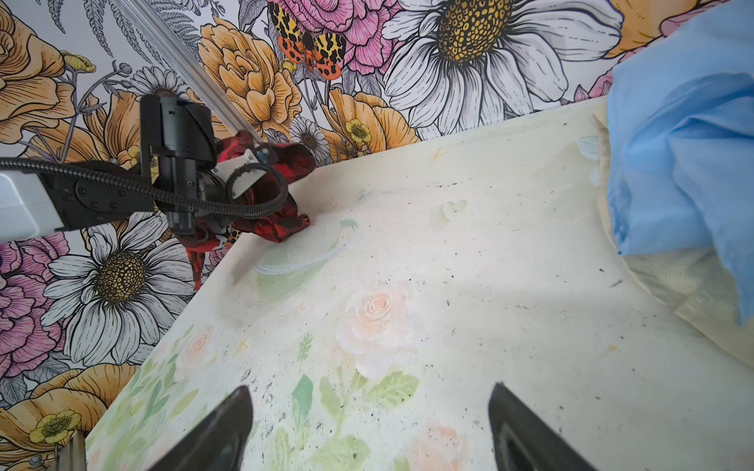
In the gripper's forward direction, the gap from the tips to the light-blue cloth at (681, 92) measures 14.6 cm.
The gripper is lined up with the light-blue cloth once it moves 21.9 cm right and 9.6 cm up.
